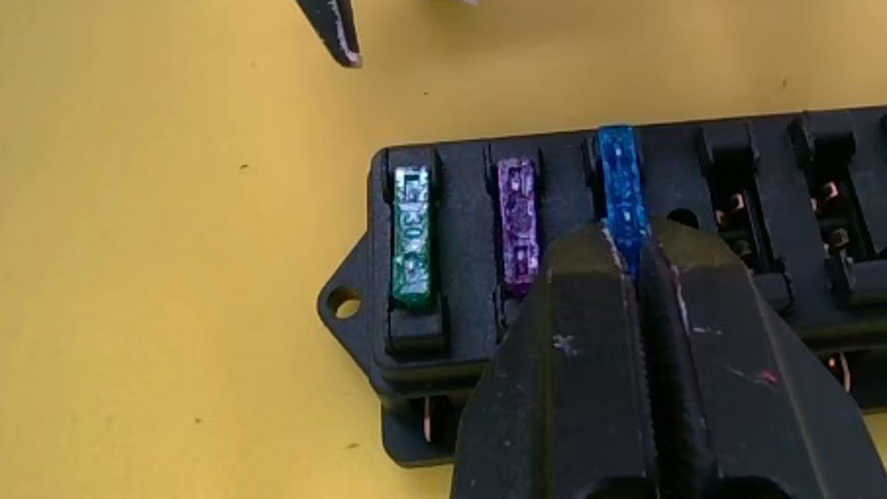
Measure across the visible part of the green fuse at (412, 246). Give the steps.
Physical size: about 2.1 cm
Endpoints: (412, 167), (412, 309)
Size in pixels = 309 - 167 = 142 px
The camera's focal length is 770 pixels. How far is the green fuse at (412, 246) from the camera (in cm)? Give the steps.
Depth = focal length * physical size / size in pixels = 770 * 2.1 / 142 = 11.4 cm
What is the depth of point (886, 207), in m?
0.12
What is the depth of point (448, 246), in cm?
11.3
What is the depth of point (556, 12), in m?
0.17
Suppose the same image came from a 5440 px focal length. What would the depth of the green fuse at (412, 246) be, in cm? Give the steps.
Depth = focal length * physical size / size in pixels = 5440 * 2.1 / 142 = 80.5 cm
